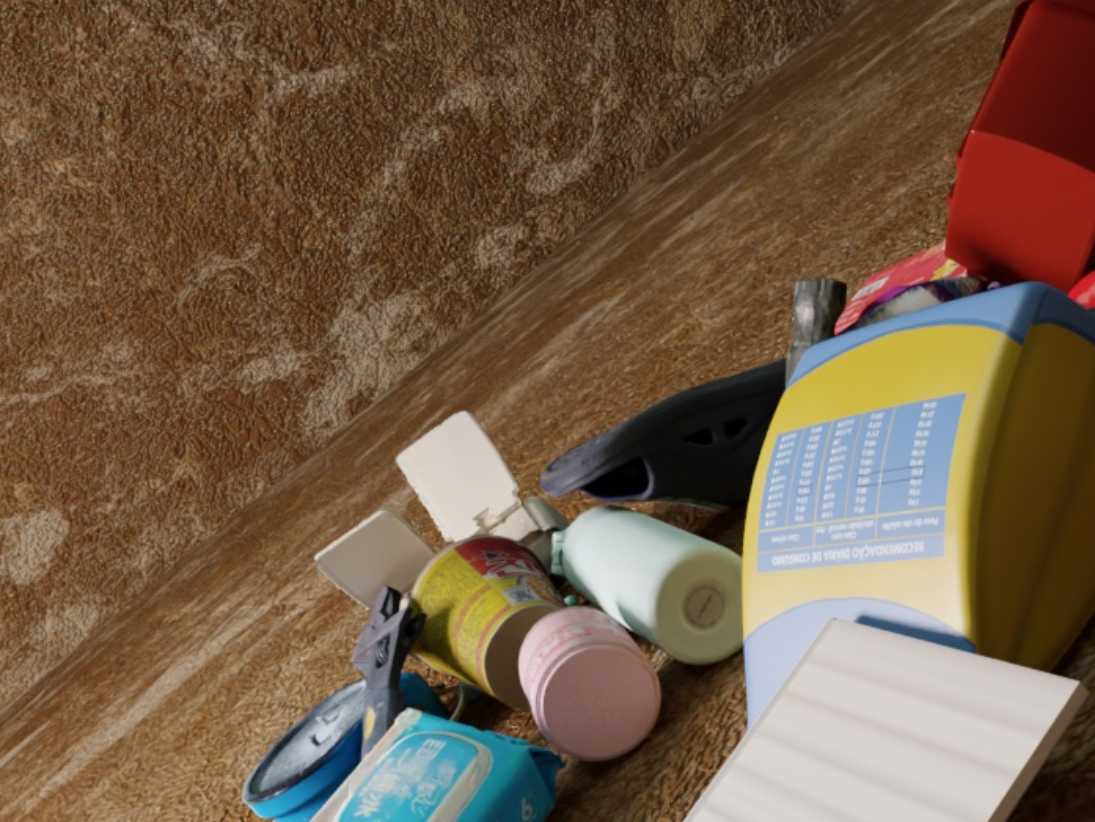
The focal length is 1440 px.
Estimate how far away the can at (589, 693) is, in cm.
77.2
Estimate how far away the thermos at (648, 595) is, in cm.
85.1
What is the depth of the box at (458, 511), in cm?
99.4
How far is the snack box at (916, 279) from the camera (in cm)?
106.4
